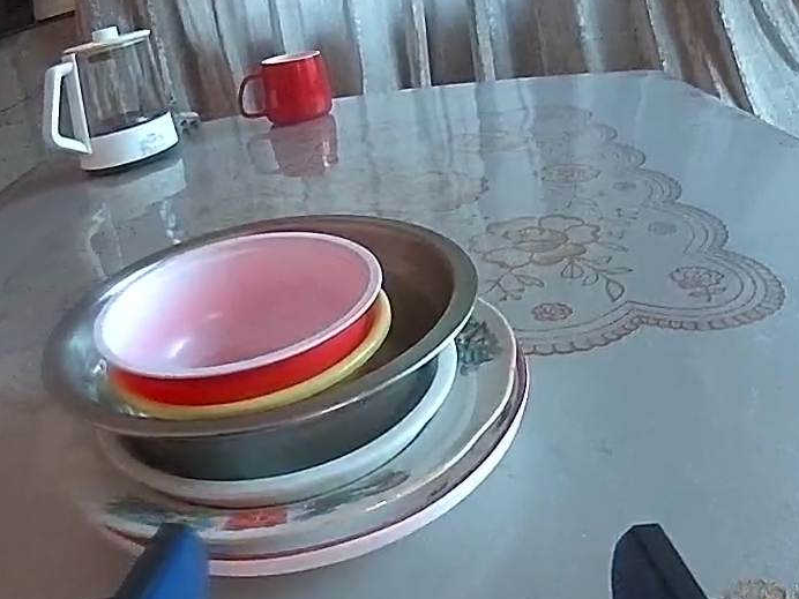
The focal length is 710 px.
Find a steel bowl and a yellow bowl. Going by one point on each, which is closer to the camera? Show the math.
Steel bowl: at (426, 271), depth ~ 29.1 cm
Yellow bowl: at (368, 344), depth ~ 24.7 cm
Depths: 24.7 < 29.1
Answer: yellow bowl
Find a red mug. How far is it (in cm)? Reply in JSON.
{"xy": [298, 95], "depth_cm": 85.8}
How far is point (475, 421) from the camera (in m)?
0.241
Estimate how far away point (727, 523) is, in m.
0.233
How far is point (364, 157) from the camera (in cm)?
68.8
